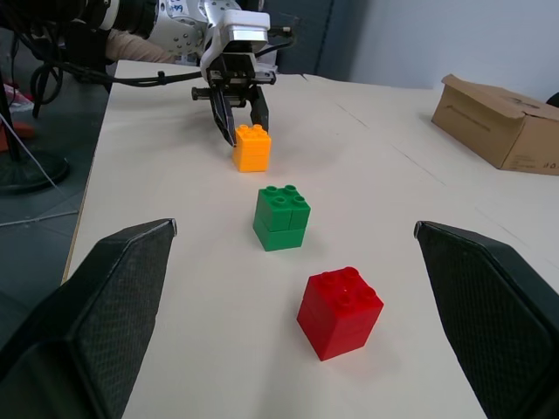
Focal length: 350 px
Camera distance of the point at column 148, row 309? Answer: 3.1 inches.
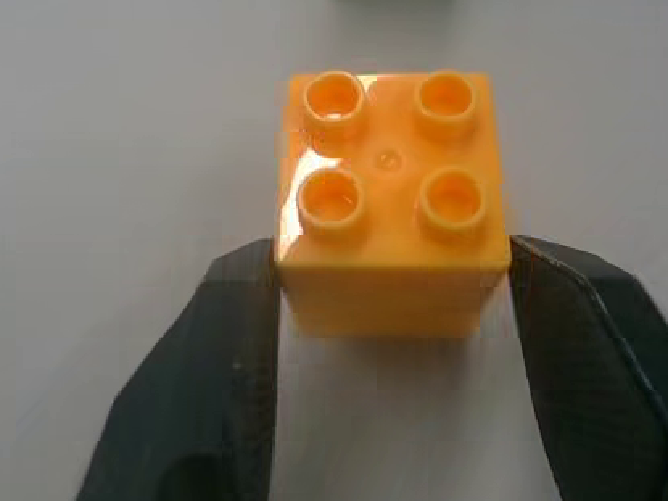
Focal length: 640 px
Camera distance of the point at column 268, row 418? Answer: 3.2 inches.
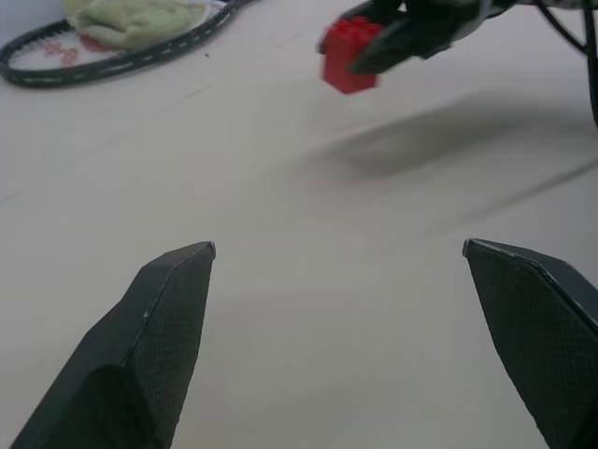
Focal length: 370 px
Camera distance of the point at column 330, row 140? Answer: 12.6 inches.
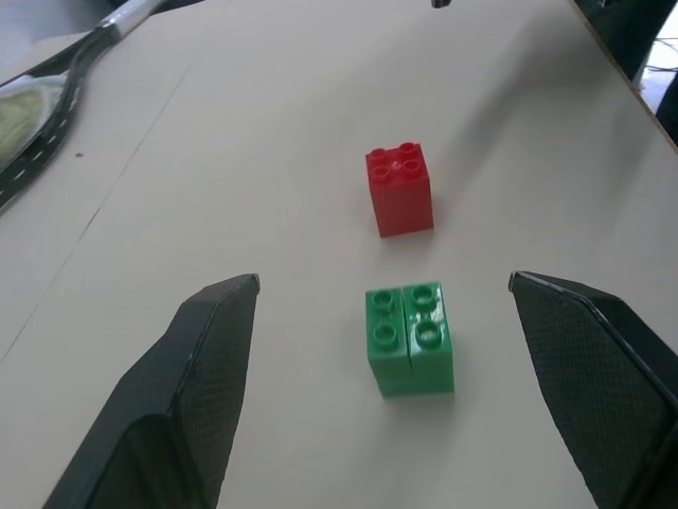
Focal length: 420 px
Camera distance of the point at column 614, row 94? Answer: 11.1 inches.
